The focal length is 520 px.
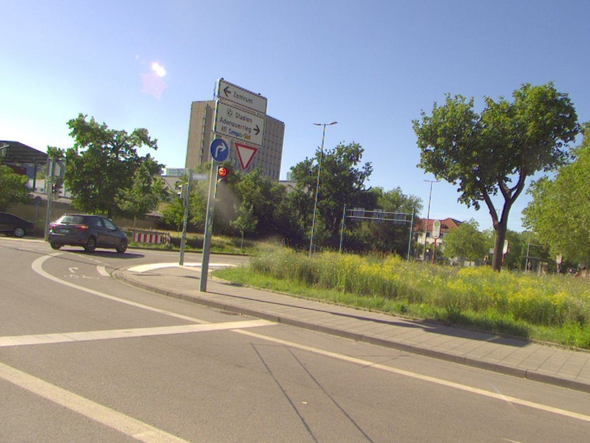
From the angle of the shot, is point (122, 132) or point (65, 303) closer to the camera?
point (65, 303)

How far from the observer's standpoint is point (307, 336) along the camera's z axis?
950cm

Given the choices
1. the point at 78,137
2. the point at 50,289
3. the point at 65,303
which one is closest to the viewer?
the point at 65,303

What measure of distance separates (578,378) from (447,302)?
571 centimetres

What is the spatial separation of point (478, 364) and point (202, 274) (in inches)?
466

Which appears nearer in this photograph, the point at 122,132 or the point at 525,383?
the point at 525,383

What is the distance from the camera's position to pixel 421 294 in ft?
46.5

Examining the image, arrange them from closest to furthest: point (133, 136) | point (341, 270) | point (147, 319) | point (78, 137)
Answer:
1. point (147, 319)
2. point (341, 270)
3. point (78, 137)
4. point (133, 136)

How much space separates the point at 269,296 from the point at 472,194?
15632mm

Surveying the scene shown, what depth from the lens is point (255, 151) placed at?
14231mm

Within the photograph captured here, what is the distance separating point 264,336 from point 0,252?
525 inches

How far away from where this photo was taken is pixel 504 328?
36.6 feet

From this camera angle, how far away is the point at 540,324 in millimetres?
11963

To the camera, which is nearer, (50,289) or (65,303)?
(65,303)

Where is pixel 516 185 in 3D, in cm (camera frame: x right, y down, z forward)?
(1231, -191, 2808)

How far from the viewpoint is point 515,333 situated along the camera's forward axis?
35.8 ft

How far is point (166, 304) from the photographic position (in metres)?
11.5

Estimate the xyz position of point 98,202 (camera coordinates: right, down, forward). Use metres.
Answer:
(-19.11, -1.72, 52.45)

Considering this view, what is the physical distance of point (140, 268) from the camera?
18.6 metres

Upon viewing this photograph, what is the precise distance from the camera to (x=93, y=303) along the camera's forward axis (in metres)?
10.5

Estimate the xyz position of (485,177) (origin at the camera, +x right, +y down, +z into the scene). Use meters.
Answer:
(9.53, -2.11, 25.43)

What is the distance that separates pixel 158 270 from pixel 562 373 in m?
13.9

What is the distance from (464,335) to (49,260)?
13.8 m
